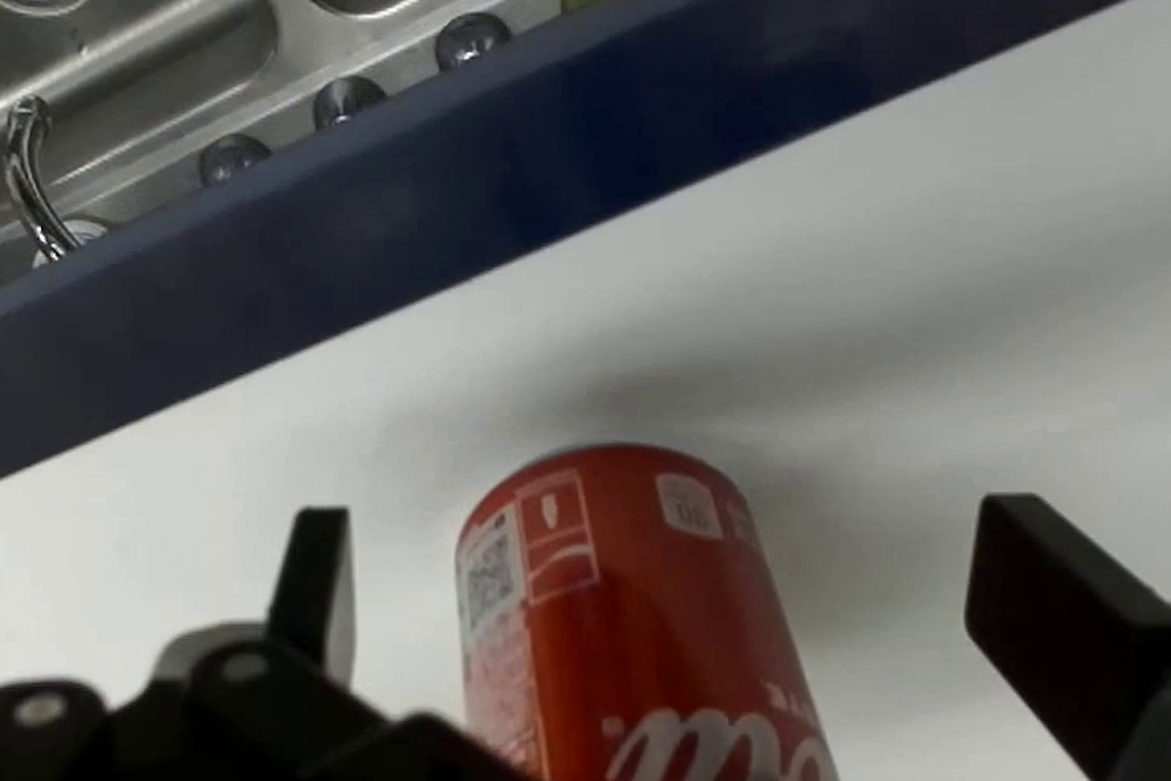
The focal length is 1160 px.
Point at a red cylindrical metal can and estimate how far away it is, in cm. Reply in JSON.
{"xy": [634, 683], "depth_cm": 15.3}
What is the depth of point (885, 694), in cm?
25.1
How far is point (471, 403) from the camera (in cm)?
19.5
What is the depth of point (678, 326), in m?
0.186
